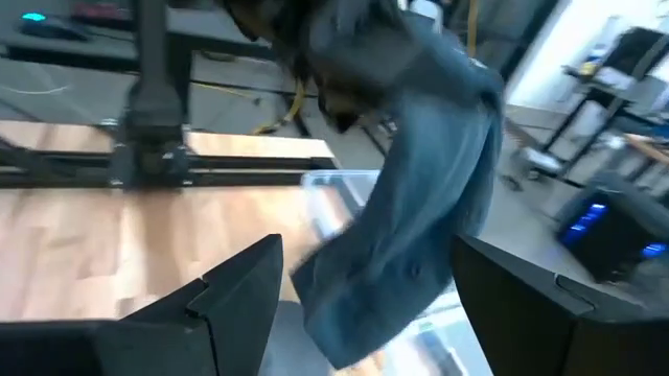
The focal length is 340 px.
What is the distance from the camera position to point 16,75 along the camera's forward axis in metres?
2.183

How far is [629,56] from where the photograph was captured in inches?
111.02

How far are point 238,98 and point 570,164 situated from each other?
3145 mm

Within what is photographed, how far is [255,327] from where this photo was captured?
81 mm

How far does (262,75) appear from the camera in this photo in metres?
3.450

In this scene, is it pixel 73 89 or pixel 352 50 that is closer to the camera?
pixel 352 50

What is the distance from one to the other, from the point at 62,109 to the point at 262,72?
183.6cm

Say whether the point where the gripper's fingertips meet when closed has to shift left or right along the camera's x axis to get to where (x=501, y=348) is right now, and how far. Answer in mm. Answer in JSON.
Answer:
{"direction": "right", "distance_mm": 28}

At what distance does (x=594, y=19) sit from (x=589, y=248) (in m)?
3.480

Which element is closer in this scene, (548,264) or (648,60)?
(548,264)

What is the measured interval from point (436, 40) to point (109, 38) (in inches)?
37.85

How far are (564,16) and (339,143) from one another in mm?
3875

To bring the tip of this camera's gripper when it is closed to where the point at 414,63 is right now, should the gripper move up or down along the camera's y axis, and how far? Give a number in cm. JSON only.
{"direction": "up", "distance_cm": 7.4}

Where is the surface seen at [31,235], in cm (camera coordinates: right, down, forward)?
(-42.7, 6.6, 46.3)

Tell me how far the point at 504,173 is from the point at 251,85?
2571 mm

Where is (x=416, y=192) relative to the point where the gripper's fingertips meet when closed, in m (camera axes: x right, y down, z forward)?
(0.022, -0.016, 0.038)

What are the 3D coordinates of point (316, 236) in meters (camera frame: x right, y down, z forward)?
(-0.046, 0.091, 0.634)

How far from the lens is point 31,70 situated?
228.7 centimetres

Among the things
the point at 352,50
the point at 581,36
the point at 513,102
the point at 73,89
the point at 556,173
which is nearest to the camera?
the point at 352,50

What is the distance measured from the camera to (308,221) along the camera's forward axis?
659 millimetres

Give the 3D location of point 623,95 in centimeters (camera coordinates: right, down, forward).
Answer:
(234.9, -76.8, 278.9)

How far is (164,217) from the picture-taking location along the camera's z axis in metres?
0.559

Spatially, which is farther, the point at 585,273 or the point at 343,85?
the point at 585,273

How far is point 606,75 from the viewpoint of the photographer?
2955 millimetres

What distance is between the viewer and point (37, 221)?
0.481 m

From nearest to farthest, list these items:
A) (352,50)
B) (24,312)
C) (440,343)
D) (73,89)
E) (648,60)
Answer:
(352,50) < (24,312) < (440,343) < (73,89) < (648,60)

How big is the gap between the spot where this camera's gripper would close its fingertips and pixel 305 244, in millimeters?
513
